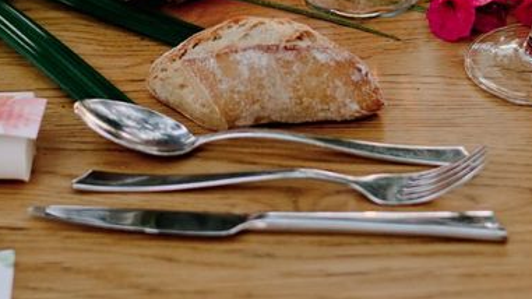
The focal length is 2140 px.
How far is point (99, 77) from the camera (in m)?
1.090
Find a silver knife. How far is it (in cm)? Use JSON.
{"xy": [277, 222], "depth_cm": 98.9}
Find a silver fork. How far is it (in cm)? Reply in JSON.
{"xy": [362, 185], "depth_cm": 100.6}
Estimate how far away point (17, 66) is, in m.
1.115
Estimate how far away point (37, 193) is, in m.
1.019
